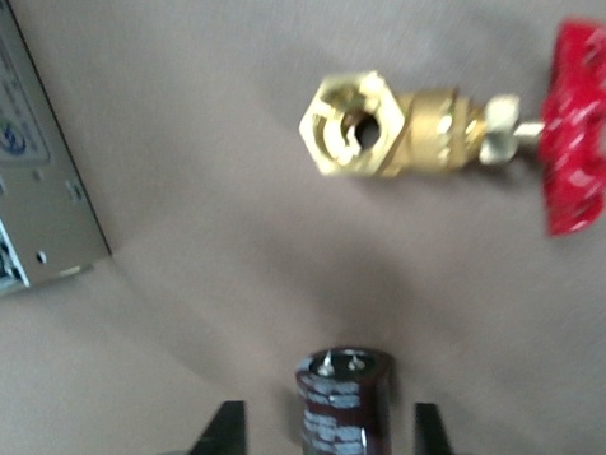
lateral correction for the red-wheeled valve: Right
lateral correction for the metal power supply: Left
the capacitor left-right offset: 0.6 cm to the right
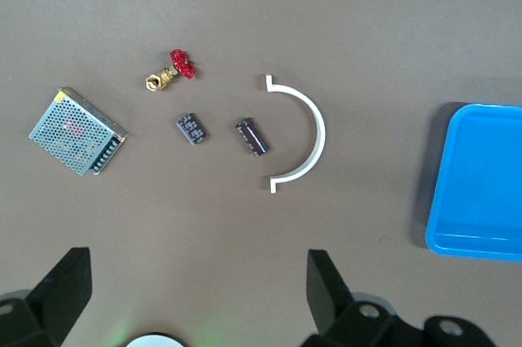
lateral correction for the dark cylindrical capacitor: Right
